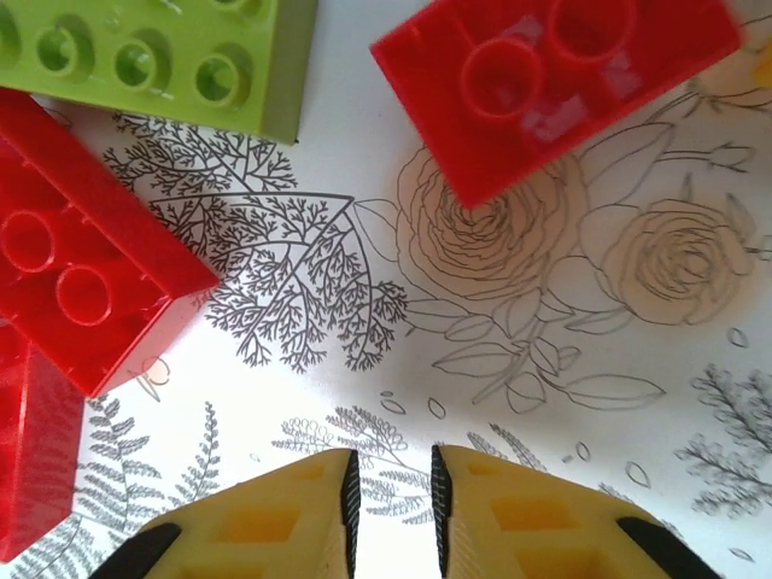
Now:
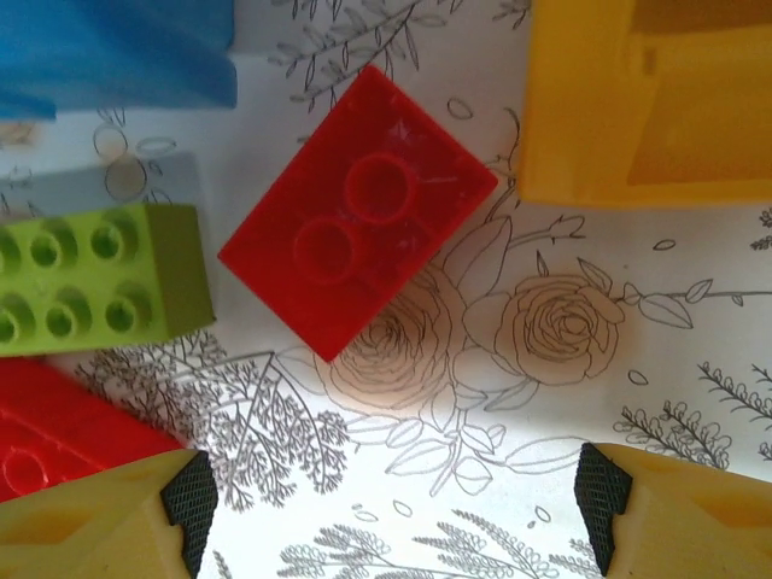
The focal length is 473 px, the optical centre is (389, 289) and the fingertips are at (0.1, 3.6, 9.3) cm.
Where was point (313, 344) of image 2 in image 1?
[455, 184]
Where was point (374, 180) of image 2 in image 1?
[584, 8]
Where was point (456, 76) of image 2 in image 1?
out of view
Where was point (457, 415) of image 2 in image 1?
[534, 325]
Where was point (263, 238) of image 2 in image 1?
[428, 37]
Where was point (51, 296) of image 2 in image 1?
[127, 33]
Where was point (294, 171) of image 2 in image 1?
out of view
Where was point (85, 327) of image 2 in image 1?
[162, 83]
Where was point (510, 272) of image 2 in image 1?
[651, 186]
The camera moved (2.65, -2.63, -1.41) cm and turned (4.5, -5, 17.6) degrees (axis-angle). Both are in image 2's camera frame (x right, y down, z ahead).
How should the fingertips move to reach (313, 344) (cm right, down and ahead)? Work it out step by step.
Same point in image 1: (455, 184)
Lens distortion: small
Corrected for the turn = (455, 184) rotated by (-4.5, 5, -17.6) degrees = (466, 200)
Disparity in x = 466 − 313 = 153 px
Pixels from centre = 466 − 389 = 77 px
Depth = (focal length × move right − pixels from centre × move ahead) / disparity = (473 × 2.65 − 77 × (-1.41)) / 153 = (1253.45 − (-108.57)) / 153 = 1362.02 / 153 = 8.9 cm
Right of the camera = (x − centre x) × depth / focal length = (313 − 389) × 8.9 / 473 = -1.4 cm
Down from the camera = (y − centre y) × depth / focal length = (344 − 289) × 8.9 / 473 = 1.0 cm
From the fingertips = (right, down, depth) − fingertips = (-1.4, 1.0, 8.9) − (0.1, 3.6, 9.3) = (-1.5, -2.6, -0.4) cm
Would closing now pinch that exact spot? no
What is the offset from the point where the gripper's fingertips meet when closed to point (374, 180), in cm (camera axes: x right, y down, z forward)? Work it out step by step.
Same point in image 1: (584, 8)
Lens distortion: small
Corrected for the turn = (584, 8) rotated by (-4.5, 5, -17.6) degrees = (534, -2)
Disparity in y = -2 − 180 = -182 px
Pixels from centre = -2 − 289 = -291 px
Depth = (focal length × move down − pixels from centre × move ahead) / disparity = (473 × (-2.63) − (-291) × (-1.41)) / (-182) = (-1243.99 − 410.31) / (-182) = -1654.3 / (-182) = 9.1 cm
Right of the camera = (x − centre x) × depth / focal length = (374 − 389) × 9.1 / 473 = -0.3 cm
Down from the camera = (y − centre y) × depth / focal length = (180 − 289) × 9.1 / 473 = -2.1 cm
From the fingertips = (right, down, depth) − fingertips = (-0.3, -2.1, 9.1) − (0.1, 3.6, 9.3) = (-0.4, -5.7, -0.2) cm
Would closing now pinch that exact spot? no
